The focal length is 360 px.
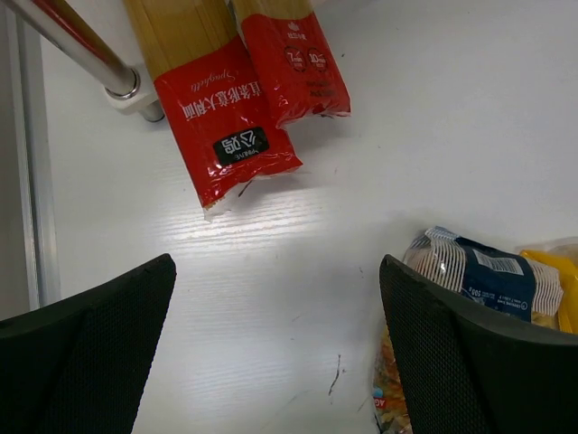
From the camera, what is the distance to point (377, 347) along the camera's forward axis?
0.351m

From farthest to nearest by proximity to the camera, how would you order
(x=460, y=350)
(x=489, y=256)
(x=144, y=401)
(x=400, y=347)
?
1. (x=144, y=401)
2. (x=489, y=256)
3. (x=400, y=347)
4. (x=460, y=350)

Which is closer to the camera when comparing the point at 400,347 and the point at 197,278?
the point at 400,347

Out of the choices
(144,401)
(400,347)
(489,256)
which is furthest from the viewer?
(144,401)

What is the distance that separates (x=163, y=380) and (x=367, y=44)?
401 mm

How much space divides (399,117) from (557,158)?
0.168 meters

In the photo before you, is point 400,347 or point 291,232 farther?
point 291,232

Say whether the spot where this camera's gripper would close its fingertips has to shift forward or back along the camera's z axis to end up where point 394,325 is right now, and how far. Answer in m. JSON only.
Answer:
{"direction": "back", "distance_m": 0.026}

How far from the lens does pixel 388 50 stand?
1.205ft

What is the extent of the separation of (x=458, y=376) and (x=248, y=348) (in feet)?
0.988

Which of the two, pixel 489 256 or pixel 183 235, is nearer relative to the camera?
pixel 489 256

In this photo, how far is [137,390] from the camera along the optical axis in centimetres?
11.3

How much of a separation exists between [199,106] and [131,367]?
20.8 cm

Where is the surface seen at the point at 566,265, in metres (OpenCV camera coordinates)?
(0.259, 0.042, 0.327)

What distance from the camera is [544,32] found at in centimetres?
36.7

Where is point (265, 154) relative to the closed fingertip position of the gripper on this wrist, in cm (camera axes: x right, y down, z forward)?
(-1.2, -6.7, 12.2)

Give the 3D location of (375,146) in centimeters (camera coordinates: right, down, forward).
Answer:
(8.8, -7.5, 36.2)

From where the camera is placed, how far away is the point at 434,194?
359 millimetres

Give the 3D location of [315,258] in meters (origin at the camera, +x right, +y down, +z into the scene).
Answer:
(0.027, 0.038, 0.357)

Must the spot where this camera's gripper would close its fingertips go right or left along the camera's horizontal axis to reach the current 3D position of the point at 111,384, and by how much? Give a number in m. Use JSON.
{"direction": "left", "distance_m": 0.043}

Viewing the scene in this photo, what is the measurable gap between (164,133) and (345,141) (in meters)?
0.186

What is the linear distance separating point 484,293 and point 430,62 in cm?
23.7

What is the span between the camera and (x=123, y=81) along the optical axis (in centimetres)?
28.1

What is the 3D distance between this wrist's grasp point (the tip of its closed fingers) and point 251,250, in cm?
21.2

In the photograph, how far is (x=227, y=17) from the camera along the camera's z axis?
274mm

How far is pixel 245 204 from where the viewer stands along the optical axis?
361 mm

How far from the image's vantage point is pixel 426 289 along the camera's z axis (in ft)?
0.337
